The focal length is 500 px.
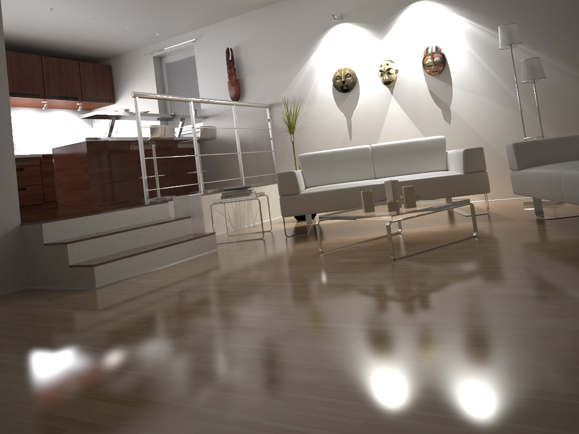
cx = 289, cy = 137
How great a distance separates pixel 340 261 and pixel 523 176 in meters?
1.50

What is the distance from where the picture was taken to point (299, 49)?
20.9ft

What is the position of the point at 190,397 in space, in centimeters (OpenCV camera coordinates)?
(-27, 71, 135)

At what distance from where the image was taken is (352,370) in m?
1.40

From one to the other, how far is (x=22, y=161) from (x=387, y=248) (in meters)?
5.46

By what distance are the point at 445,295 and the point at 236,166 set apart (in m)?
5.09

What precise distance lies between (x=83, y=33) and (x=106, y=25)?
44 cm

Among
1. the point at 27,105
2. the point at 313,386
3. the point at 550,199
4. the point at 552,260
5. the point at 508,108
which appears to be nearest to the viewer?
the point at 313,386

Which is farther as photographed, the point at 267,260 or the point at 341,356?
the point at 267,260

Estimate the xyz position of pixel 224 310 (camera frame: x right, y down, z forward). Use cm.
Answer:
(-29, 77, 221)

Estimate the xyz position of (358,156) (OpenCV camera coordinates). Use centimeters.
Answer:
(68, 19, 488)

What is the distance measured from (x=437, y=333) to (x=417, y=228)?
7.95 ft

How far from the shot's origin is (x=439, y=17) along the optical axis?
5463 millimetres

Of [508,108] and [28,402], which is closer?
[28,402]

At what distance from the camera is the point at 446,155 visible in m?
4.78

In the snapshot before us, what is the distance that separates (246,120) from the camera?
6802mm

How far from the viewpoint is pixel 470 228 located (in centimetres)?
359

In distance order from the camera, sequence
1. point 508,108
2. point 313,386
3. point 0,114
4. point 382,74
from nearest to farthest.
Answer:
point 313,386
point 0,114
point 508,108
point 382,74

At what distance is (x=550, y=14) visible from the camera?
4.91 m

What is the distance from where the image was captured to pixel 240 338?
5.90 feet

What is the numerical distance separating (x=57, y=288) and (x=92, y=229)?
54 centimetres

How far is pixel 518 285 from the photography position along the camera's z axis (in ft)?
6.63

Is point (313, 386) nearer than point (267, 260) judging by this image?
Yes
